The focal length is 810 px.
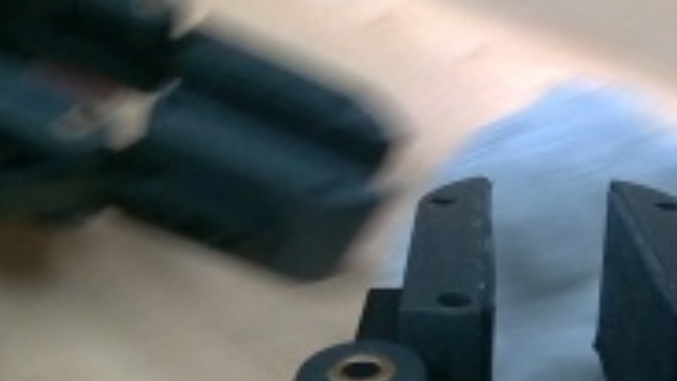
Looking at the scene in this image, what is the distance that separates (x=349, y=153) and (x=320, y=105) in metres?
0.010

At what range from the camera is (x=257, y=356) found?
163mm

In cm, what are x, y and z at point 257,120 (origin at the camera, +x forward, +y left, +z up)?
(15.1, 1.4, 1.3)

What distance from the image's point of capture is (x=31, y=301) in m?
0.190

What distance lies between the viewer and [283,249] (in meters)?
0.144

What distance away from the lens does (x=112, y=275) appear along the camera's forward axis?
188 mm

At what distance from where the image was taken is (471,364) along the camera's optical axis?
0.070 meters

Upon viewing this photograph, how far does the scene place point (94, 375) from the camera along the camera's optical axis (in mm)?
171

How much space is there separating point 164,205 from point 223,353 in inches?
1.58

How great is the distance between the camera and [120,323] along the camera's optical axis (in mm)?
179

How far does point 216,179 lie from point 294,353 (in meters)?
0.043

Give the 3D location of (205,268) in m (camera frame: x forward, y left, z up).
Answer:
(0.182, 0.028, -0.017)

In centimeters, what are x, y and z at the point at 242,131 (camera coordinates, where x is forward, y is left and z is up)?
(14.6, 1.6, 1.0)

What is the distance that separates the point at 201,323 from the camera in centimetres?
17.3

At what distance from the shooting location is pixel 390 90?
0.203 metres

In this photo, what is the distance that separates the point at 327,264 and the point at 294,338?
0.023 meters

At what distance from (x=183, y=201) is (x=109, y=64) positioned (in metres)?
0.037
